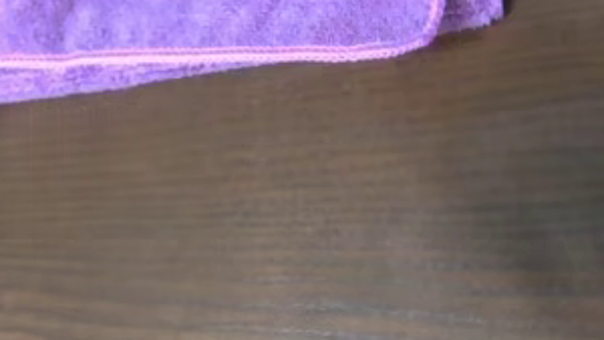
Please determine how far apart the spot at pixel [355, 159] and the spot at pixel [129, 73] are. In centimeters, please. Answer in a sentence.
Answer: The direct distance between the spot at pixel [355, 159] and the spot at pixel [129, 73] works out to 9.6 centimetres.
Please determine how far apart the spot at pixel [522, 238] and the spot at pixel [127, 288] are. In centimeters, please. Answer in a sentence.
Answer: The direct distance between the spot at pixel [522, 238] and the spot at pixel [127, 288] works out to 14.2 centimetres.
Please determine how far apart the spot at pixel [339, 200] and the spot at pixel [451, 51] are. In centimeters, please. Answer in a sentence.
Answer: The direct distance between the spot at pixel [339, 200] and the spot at pixel [451, 51] works out to 6.2 centimetres.
